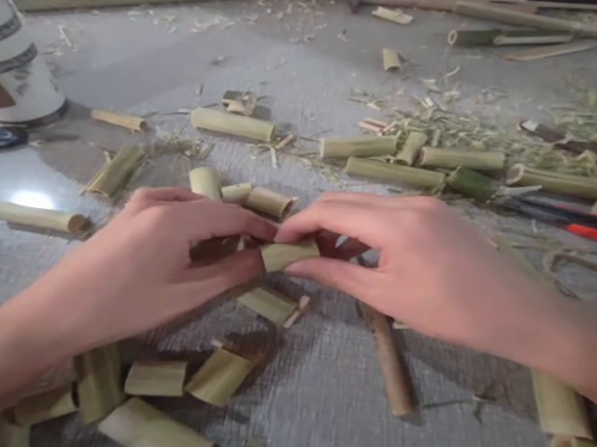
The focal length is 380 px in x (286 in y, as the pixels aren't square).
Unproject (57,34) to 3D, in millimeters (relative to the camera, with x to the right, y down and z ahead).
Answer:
(-273, -286, 412)

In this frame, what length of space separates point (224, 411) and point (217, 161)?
0.233m

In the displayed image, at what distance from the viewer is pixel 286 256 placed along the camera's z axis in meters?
0.216

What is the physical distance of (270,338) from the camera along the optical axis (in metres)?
0.237

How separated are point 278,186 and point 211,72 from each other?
0.206 metres

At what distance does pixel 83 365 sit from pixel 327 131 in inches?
11.57

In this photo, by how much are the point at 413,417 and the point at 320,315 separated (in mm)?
86

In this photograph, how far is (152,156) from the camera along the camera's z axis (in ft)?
1.035

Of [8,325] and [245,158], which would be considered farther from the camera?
[245,158]

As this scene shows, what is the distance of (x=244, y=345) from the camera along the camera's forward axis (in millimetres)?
234

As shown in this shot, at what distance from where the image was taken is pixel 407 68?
41.6cm

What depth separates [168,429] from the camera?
7.48 inches

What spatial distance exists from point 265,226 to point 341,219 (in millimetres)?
55

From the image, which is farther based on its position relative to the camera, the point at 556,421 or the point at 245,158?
the point at 245,158

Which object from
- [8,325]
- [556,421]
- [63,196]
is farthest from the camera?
[63,196]

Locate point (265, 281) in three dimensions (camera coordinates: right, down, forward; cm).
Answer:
(-2.2, 5.2, 25.7)

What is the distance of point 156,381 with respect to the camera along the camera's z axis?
207mm

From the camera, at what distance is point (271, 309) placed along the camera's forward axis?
9.17 inches

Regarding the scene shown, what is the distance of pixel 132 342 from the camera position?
23.1cm

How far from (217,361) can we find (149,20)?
0.504 m

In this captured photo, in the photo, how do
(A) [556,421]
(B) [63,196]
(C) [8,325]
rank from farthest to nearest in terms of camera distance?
(B) [63,196] → (A) [556,421] → (C) [8,325]

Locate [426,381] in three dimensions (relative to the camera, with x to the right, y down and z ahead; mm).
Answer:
(75, 123, 229)
